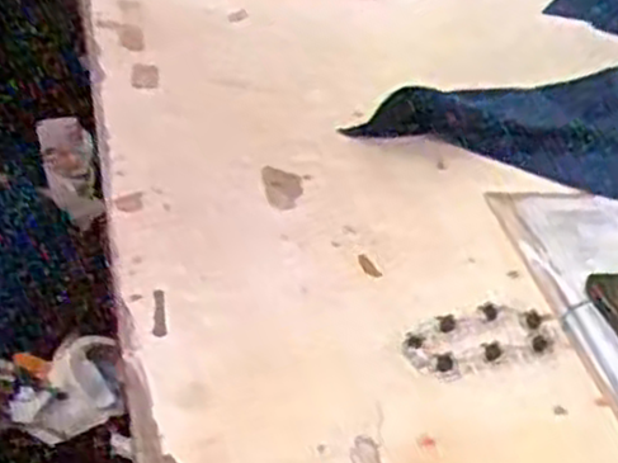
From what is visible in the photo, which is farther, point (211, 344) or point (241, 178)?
point (241, 178)

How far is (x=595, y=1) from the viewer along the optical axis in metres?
1.188

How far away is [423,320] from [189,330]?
15.2 centimetres

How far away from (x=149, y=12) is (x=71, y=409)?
1.910ft

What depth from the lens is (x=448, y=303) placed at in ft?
2.190

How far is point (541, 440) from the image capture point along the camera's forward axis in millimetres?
570

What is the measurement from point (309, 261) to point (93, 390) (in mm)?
172

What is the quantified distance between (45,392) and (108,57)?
1.402ft

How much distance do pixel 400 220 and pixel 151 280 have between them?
0.658 feet

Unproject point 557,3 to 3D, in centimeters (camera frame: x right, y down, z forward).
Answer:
(29.8, -27.4, 118.7)

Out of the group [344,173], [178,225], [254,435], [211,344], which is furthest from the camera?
[344,173]

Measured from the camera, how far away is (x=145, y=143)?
83.3cm

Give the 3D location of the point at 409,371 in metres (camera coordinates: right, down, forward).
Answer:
(0.062, 0.086, 0.611)

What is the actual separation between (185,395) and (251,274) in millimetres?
132

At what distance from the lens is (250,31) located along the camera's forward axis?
1117mm

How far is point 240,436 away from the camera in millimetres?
560

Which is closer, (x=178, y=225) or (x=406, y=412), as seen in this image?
(x=406, y=412)

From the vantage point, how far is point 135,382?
0.605 m

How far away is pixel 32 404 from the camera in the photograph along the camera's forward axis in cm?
65.6

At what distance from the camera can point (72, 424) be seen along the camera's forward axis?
659 millimetres

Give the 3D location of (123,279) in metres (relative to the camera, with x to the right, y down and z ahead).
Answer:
(-0.123, 0.032, 0.666)

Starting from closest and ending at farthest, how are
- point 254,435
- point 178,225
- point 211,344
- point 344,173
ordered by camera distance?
point 254,435 < point 211,344 < point 178,225 < point 344,173

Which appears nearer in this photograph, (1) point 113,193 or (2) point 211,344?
(2) point 211,344
